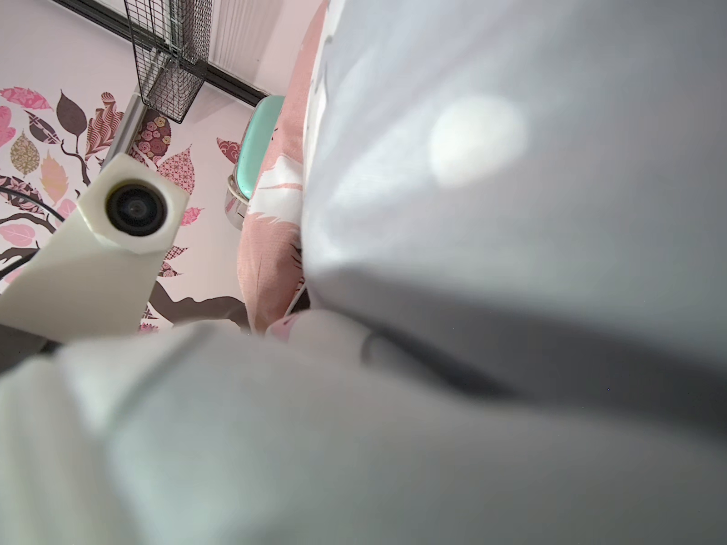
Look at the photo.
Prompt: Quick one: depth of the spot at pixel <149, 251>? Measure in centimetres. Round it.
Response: 12 cm

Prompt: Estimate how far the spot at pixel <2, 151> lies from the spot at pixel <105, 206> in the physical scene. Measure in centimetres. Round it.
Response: 75 cm

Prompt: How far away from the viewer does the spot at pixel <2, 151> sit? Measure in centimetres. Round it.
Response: 52 cm

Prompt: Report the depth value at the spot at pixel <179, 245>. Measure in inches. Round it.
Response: 26 in

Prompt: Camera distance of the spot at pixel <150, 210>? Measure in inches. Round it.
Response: 5 in

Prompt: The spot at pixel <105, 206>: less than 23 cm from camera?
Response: yes

